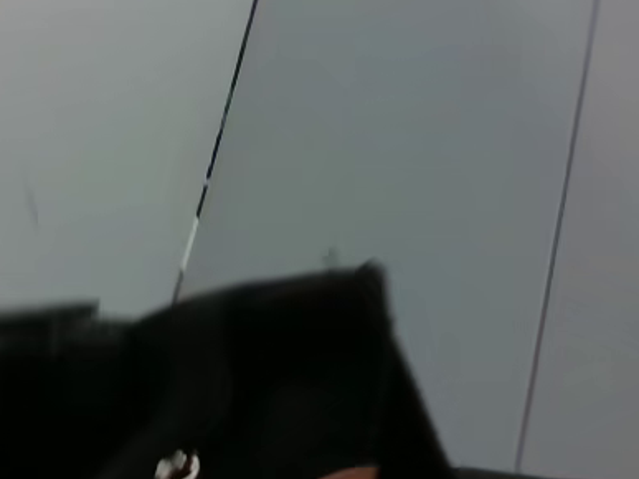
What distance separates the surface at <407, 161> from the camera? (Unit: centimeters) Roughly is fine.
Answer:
About 81 centimeters.
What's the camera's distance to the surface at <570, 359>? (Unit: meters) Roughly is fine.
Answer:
About 0.66 meters.
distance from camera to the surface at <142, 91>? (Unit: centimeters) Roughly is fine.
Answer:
About 93 centimeters.
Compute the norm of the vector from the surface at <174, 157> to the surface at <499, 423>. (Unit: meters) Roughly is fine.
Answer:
About 0.43 meters.
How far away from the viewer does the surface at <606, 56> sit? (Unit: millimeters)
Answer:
About 722 millimeters.
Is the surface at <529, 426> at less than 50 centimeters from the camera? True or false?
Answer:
False.
